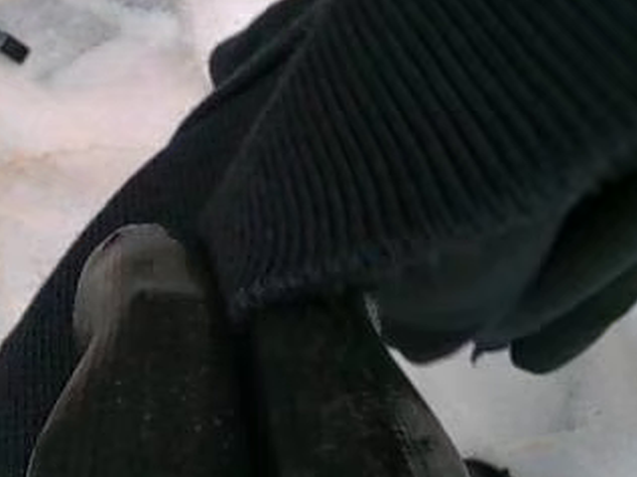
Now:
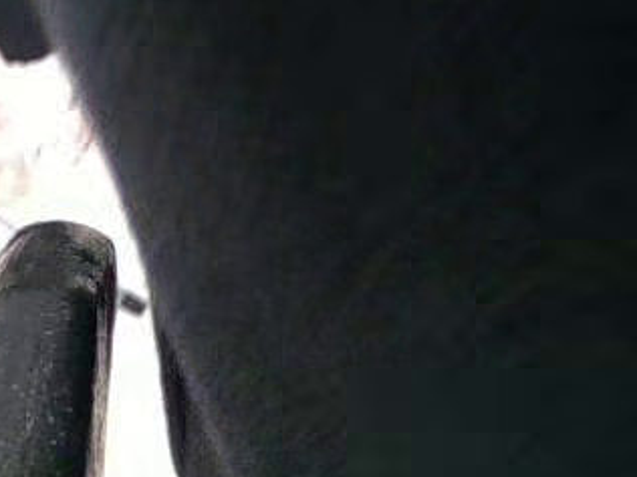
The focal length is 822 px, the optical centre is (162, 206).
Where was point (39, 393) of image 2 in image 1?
on the gripper
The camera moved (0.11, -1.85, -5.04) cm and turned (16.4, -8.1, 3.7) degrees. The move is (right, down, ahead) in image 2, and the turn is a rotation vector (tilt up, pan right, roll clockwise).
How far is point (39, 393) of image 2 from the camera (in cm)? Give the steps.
In image 1: it moves with the camera, so can't triangulate
Depth ≈ 6.7 cm
